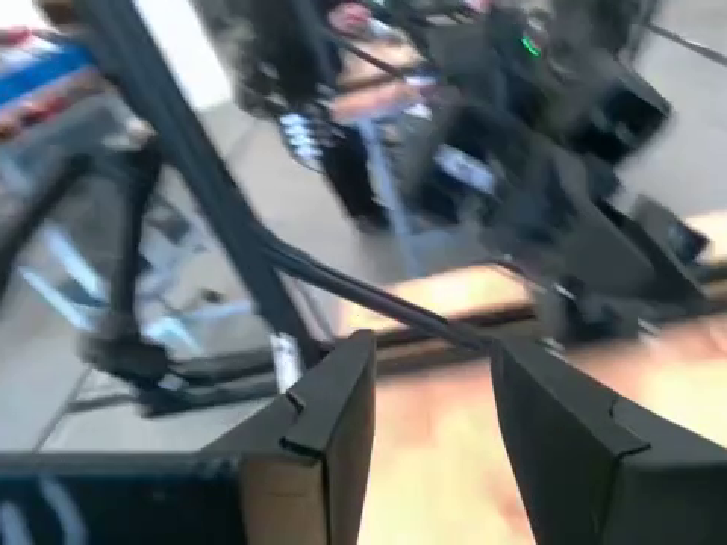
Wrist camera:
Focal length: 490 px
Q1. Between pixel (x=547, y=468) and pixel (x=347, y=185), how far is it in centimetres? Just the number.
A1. 212

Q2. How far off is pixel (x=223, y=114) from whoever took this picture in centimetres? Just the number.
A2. 460

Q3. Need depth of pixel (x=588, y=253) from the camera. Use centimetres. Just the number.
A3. 22

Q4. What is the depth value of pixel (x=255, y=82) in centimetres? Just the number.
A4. 177

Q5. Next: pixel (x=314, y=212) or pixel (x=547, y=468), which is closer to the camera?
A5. pixel (x=547, y=468)

